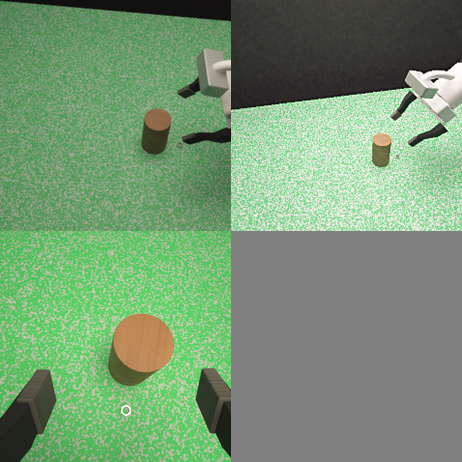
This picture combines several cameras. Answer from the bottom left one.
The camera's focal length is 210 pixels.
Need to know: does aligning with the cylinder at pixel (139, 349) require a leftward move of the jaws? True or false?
false
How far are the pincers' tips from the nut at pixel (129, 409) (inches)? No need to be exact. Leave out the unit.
4
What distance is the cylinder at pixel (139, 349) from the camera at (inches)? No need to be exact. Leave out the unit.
6
